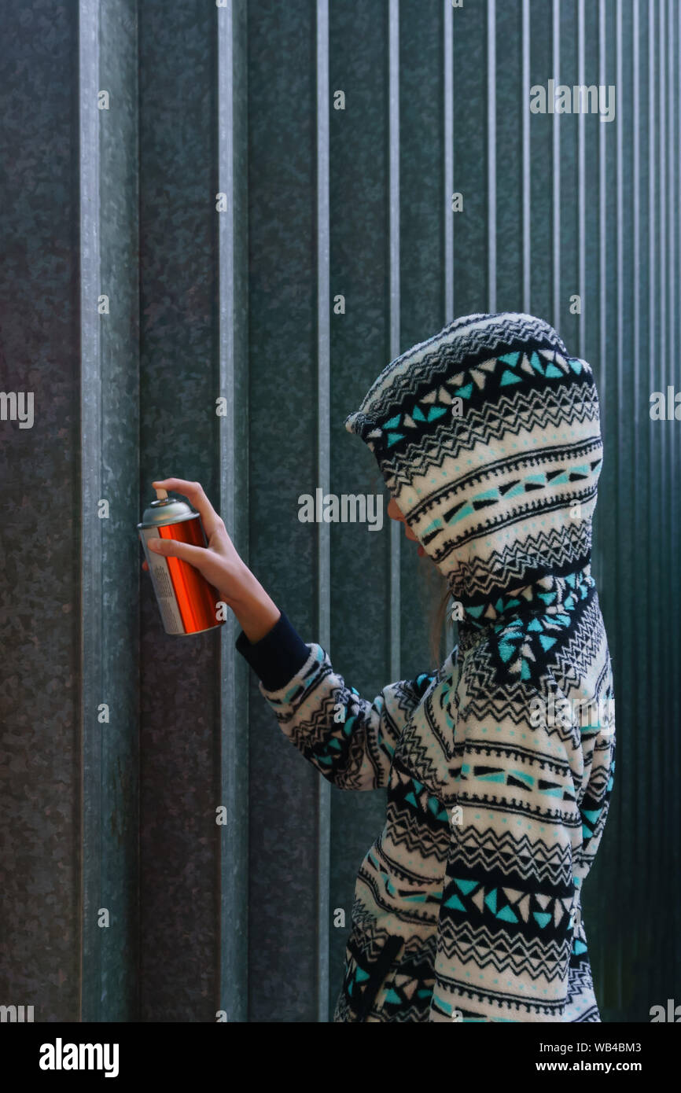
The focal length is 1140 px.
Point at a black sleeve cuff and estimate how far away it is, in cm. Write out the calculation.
Pixel: (274, 653)
Edge pixels: (254, 670), (300, 635)
Apparent size = √((300 - 254)² + (670 - 635)²) = 58 px
Physical size ≈ 6.8 cm
Depth = focal length · physical size / apparent size = 1140 · 6.8 / 58 = 133.7 cm
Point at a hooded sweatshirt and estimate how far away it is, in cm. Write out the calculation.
Pixel: (489, 701)
Edge pixels: (461, 1017), (499, 313)
Apparent size = √((499 - 461)² + (1017 - 313)²) = 705 px
Physical size ≈ 65.7 cm
Depth = focal length · physical size / apparent size = 1140 · 65.7 / 705 = 106.2 cm
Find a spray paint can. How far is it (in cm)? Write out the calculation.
Pixel: (175, 572)
Edge pixels: (160, 490), (193, 633)
Apparent size = √((193 - 160)² + (633 - 490)²) = 147 px
Physical size ≈ 15.9 cm
Depth = focal length · physical size / apparent size = 1140 · 15.9 / 147 = 123.3 cm
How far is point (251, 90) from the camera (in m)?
1.64
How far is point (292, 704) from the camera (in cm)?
134.3
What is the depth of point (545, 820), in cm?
97.3
